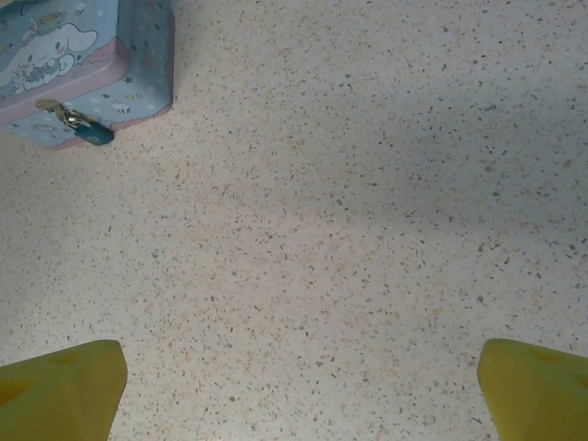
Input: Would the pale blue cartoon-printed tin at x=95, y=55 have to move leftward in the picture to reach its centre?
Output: No.
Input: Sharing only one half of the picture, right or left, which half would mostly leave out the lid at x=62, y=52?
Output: Right.
